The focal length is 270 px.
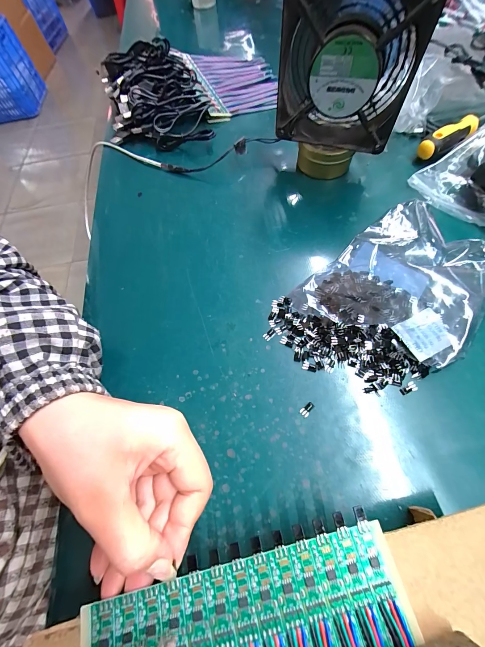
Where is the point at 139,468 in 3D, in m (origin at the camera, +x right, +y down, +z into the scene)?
(-0.058, 0.082, 0.154)

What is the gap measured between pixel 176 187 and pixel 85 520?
1.088ft

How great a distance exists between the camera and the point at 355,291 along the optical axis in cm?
24.5

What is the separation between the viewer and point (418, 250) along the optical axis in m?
0.272

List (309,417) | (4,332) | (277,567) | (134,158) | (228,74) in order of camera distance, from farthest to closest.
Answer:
1. (228,74)
2. (134,158)
3. (309,417)
4. (4,332)
5. (277,567)

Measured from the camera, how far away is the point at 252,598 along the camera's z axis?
0.142m

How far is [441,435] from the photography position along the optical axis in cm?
20.1

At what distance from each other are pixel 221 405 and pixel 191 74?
45.2cm

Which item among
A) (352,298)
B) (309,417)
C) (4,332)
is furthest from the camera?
(352,298)

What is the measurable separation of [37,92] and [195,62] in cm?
245.8

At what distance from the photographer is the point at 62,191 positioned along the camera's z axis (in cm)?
160.6

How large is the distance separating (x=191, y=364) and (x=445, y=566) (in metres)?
0.199

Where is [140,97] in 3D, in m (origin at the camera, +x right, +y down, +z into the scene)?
(-0.139, -0.307, 0.367)

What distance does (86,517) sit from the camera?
13.2 centimetres

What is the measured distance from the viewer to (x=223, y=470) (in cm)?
19.9

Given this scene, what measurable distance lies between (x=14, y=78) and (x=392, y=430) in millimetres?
2900

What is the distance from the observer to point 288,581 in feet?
0.471

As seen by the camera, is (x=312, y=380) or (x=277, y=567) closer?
(x=277, y=567)

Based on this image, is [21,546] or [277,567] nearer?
[277,567]

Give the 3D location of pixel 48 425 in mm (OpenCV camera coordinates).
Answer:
(-104, 54, 146)

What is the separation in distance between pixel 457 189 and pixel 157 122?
0.378 m

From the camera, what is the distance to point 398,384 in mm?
218
